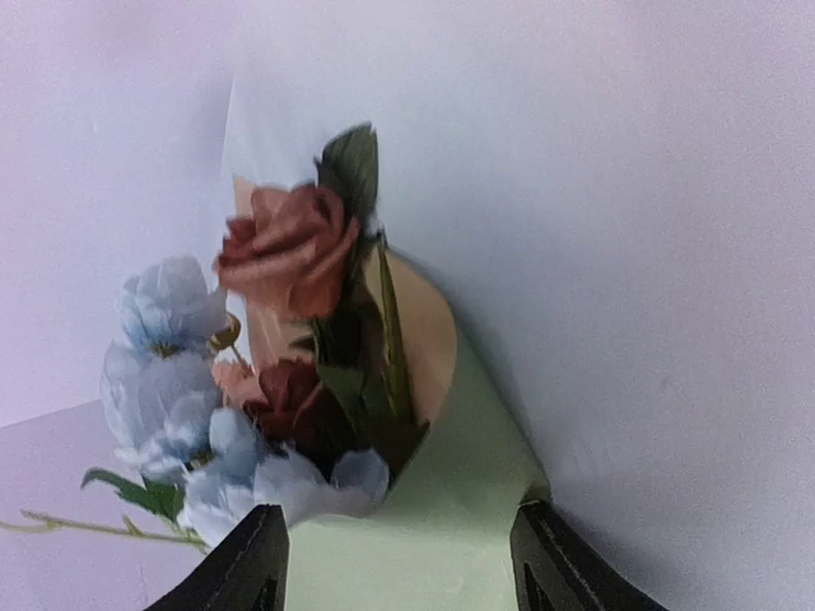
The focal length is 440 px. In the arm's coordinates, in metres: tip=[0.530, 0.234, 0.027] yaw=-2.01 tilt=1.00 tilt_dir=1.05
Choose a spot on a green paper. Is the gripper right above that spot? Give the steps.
Green paper: at (431, 553)
Where the gripper would land: (407, 525)
Gap right in the image ~ 0.004 m
Gap up in the image ~ -0.009 m
Image right, in the arm's axes = (cos(yaw), sin(yaw)) = (cos(-2.01), sin(-2.01)) = (-0.425, -0.905)
Image up, in the arm's axes = (-sin(yaw), cos(yaw)) = (0.905, -0.425)
Move = gap right * image right + gap up * image up = 0.004 * (-0.425, -0.905) + (-0.009) * (0.905, -0.425) = (-0.010, 0.000) m
Target = tip + move = (0.530, 0.234) + (-0.010, 0.000) = (0.520, 0.234) m
Length of the move = sqrt((-0.010)**2 + 0.000**2) = 0.010 m
Lined up (within 0.02 m)? 0.010 < 0.02, so yes
